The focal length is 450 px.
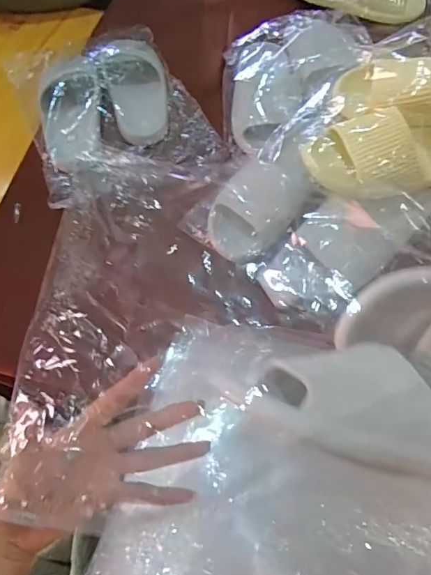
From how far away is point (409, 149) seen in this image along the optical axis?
23.71 inches

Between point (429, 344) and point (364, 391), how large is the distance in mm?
60

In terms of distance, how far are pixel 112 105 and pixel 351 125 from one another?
1.217 feet

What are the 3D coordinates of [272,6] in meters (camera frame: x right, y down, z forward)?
(0.118, -0.585, 0.935)

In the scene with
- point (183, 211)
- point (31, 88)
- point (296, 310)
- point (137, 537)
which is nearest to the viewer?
point (137, 537)

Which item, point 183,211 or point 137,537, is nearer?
point 137,537

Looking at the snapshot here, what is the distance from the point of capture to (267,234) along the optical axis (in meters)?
0.62

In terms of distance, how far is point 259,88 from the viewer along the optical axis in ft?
2.39

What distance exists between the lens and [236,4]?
94.4 centimetres

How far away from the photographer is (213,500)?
0.46 meters

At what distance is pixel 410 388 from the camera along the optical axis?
0.31m

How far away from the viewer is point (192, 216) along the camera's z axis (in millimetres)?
647

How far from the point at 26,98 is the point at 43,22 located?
439 millimetres

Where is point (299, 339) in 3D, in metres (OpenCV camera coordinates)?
(0.098, 0.061, 0.532)

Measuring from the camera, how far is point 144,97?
0.75m

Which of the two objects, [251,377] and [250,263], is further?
[250,263]

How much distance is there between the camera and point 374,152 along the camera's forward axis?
0.60 meters

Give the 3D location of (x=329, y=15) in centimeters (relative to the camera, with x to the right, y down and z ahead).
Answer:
(20.2, -48.2, 79.9)

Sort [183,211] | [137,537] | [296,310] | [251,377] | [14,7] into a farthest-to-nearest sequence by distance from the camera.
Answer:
1. [14,7]
2. [183,211]
3. [296,310]
4. [251,377]
5. [137,537]

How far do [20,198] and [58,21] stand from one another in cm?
63.7

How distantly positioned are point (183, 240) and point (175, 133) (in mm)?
219

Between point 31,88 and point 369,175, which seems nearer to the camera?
point 369,175

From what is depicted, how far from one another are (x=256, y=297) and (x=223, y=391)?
0.423 feet
